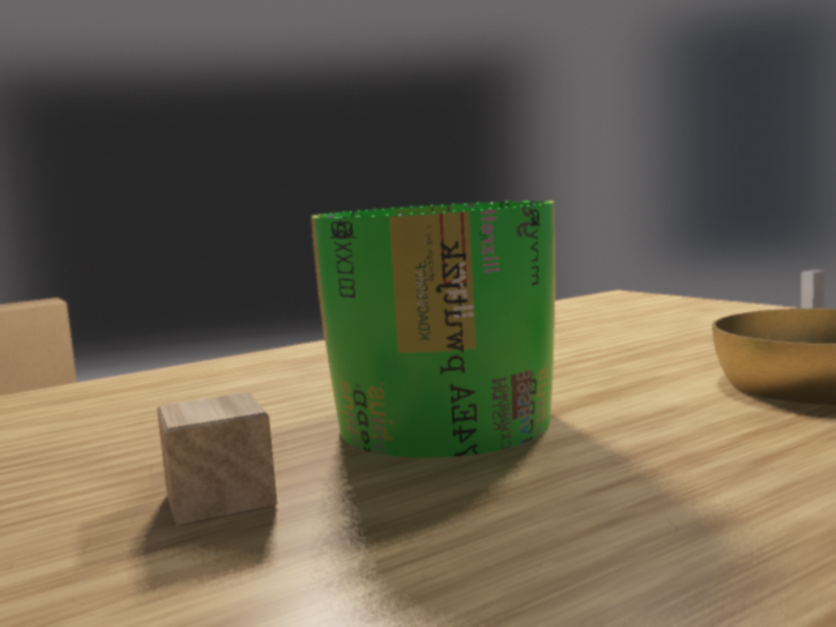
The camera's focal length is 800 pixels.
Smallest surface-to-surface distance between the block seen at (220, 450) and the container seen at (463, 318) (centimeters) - 5.3 cm
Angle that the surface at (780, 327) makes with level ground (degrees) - 81 deg
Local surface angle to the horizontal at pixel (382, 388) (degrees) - 86 deg
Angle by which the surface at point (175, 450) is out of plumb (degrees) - 1 deg
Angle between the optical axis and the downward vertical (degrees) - 81 deg
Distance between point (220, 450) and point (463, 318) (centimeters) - 12.4 cm
